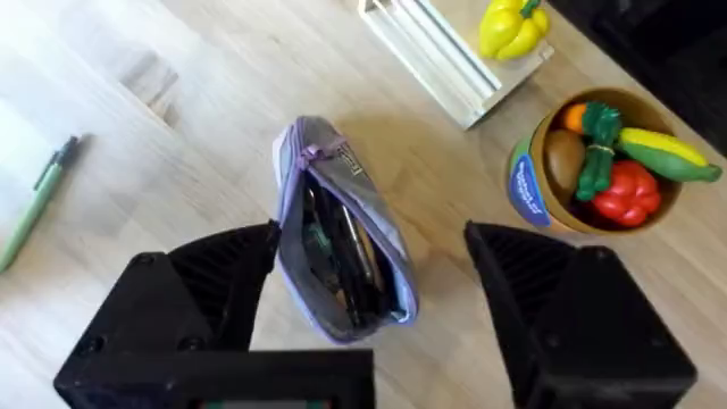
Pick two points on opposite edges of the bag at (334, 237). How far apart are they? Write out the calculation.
True size ≈ 20.7 cm
Edges: (290, 126), (372, 332)
Size in pixels = √((372 - 290)² + (332 - 126)²) = 222 px
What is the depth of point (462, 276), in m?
0.45
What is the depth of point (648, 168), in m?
0.39
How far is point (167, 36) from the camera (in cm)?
45.4
